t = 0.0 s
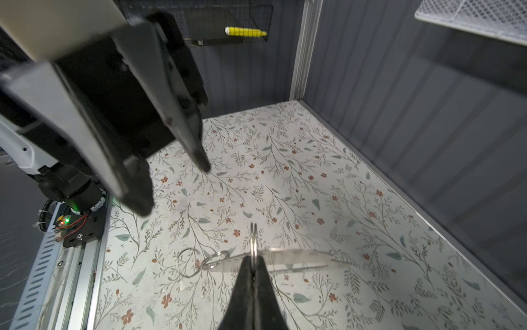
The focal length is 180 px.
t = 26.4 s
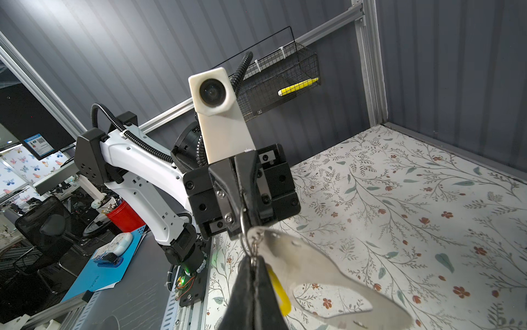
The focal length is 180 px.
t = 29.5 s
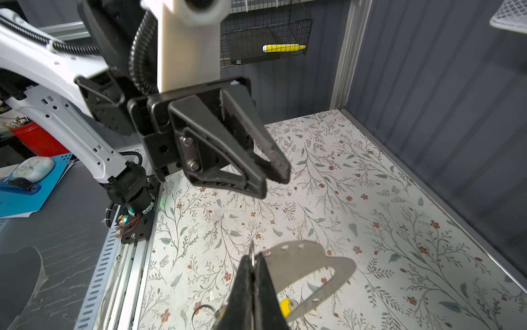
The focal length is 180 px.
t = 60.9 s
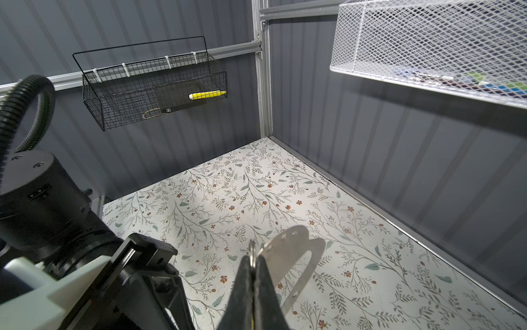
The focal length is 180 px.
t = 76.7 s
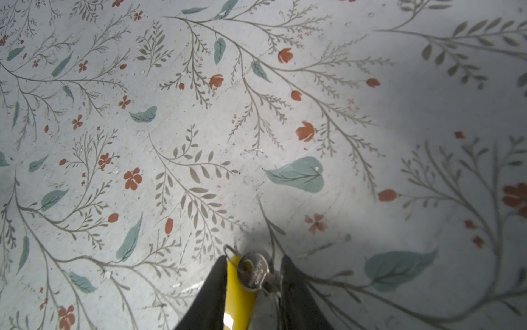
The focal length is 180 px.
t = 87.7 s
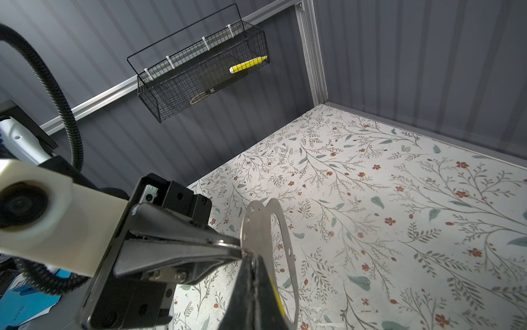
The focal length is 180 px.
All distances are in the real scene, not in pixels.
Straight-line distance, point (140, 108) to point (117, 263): six hundred twenty-seven millimetres.
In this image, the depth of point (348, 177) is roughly four hundred sixty-seven millimetres.
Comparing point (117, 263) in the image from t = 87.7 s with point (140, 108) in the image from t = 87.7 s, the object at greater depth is point (140, 108) in the image from t = 87.7 s.
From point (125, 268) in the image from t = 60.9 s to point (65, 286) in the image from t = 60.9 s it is thirty-seven millimetres.
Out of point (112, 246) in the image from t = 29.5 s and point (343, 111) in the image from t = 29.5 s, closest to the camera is point (112, 246) in the image from t = 29.5 s.
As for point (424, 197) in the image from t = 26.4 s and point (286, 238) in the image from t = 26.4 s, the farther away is point (424, 197) in the image from t = 26.4 s.
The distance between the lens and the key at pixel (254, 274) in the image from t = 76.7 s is ninety-eight millimetres.
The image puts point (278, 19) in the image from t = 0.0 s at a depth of six hundred fifty-six millimetres.
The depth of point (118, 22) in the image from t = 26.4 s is five hundred fifty-one millimetres.
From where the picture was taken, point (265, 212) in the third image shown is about four hundred ninety-one millimetres away.
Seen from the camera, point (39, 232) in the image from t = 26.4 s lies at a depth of one thousand eight hundred sixty-four millimetres.
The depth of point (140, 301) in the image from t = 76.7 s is one hundred sixteen millimetres.
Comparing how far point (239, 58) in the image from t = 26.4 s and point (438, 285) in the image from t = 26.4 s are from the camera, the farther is point (239, 58) in the image from t = 26.4 s.
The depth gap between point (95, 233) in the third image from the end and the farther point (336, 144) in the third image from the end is four hundred forty-two millimetres.
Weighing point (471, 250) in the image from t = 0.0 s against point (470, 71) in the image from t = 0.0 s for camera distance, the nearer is point (470, 71) in the image from t = 0.0 s.
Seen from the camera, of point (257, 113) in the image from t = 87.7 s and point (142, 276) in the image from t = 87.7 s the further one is point (257, 113) in the image from t = 87.7 s.
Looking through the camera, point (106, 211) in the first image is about four hundred fifty-four millimetres away.
